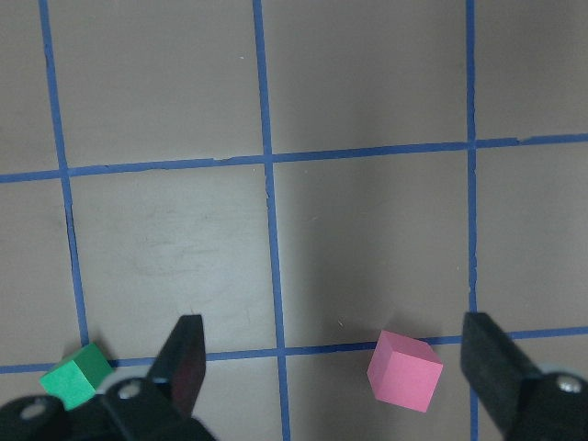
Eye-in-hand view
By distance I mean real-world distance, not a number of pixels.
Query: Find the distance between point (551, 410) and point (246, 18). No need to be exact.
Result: approx. 483 mm
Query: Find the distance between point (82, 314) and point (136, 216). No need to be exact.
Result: approx. 139 mm
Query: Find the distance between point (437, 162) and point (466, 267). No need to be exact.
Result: approx. 133 mm
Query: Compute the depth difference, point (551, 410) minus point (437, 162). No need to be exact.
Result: approx. -412 mm
